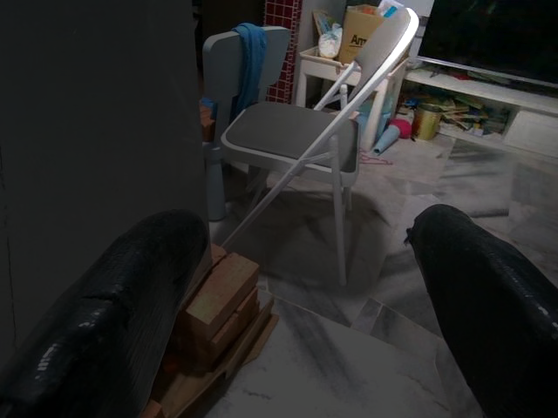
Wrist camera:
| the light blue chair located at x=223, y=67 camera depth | 38 in |
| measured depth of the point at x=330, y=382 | 33 in |
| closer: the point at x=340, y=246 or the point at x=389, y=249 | the point at x=340, y=246 |
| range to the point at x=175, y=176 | 23 in |
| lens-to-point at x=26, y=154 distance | 13 in |
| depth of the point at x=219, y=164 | 46 in |
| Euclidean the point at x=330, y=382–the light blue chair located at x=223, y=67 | 34 in |
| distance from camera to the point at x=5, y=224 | 13 in |
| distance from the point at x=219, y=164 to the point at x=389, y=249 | 26 in |
